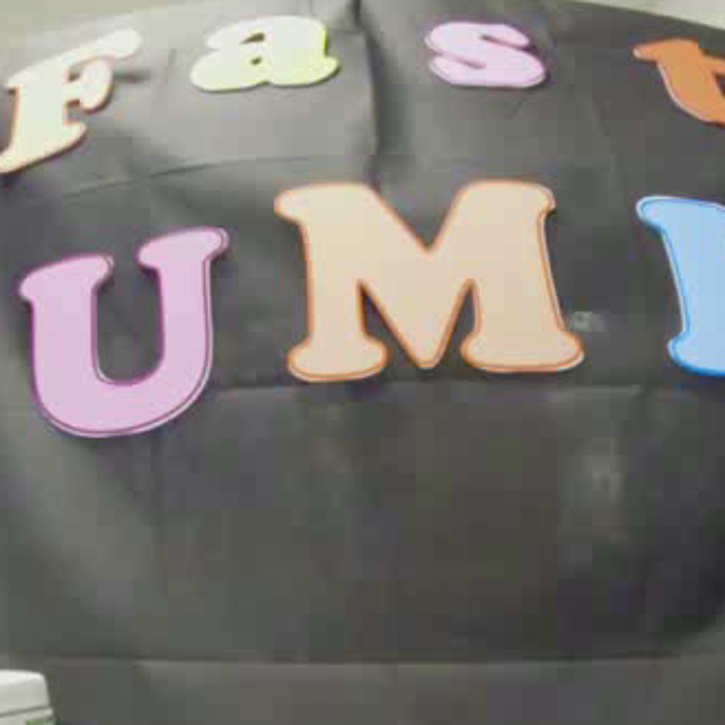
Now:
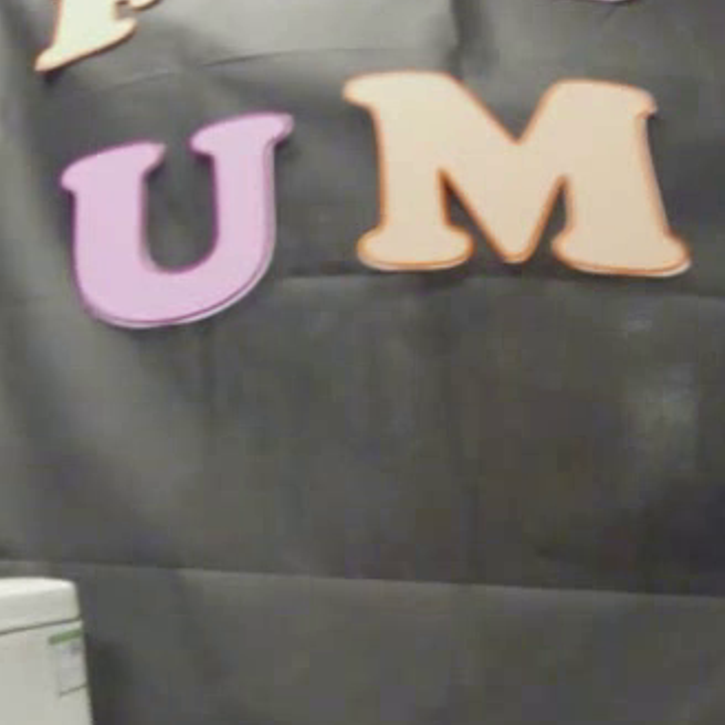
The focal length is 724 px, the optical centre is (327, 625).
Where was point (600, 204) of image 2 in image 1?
[502, 306]
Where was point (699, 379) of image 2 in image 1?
[598, 461]
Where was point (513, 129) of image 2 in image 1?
[425, 236]
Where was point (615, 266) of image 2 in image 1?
[516, 365]
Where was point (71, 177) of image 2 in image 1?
[28, 287]
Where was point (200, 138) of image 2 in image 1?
[145, 251]
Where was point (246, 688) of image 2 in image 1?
out of view
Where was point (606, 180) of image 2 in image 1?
[508, 281]
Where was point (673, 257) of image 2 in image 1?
[568, 352]
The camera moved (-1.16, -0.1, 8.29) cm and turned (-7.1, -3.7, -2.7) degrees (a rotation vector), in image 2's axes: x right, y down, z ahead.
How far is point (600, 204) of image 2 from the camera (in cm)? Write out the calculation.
Match in image 1: (502, 306)
Lens distortion: too large to triangulate
Depth: about 57.0 cm
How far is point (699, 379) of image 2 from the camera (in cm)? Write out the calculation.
Match in image 1: (598, 461)
Lens distortion: too large to triangulate
Depth: about 61.0 cm
